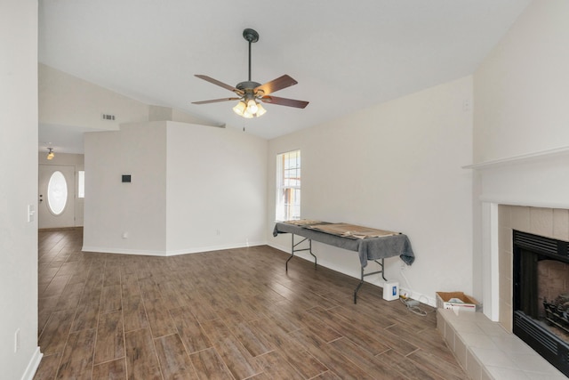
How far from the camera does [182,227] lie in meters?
5.41

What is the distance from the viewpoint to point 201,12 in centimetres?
266

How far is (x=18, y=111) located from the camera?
167cm

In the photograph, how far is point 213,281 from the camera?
381cm

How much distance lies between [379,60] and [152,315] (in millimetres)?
3605

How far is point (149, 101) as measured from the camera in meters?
5.49

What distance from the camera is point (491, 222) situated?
2336 millimetres

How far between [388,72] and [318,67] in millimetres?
794

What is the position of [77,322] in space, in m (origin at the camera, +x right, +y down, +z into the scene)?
(-2.07, 1.32, 2.62)

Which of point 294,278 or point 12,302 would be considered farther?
point 294,278

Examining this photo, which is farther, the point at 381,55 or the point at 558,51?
the point at 381,55

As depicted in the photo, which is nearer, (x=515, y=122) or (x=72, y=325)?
(x=515, y=122)

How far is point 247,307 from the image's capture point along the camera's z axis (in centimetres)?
298

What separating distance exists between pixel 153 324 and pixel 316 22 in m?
3.29

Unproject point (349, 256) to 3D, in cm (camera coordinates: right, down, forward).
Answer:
(101, 103, 405)

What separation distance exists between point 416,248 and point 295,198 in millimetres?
2846

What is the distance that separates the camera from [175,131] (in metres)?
5.36

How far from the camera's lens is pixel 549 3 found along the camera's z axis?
1660 mm

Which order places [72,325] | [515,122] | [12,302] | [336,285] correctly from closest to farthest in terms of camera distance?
1. [12,302]
2. [515,122]
3. [72,325]
4. [336,285]

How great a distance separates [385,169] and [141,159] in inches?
183

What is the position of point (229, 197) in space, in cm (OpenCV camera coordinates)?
(-124, 16, 594)

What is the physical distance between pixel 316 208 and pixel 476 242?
2601 mm

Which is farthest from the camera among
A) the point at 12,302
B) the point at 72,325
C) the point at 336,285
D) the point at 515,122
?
the point at 336,285
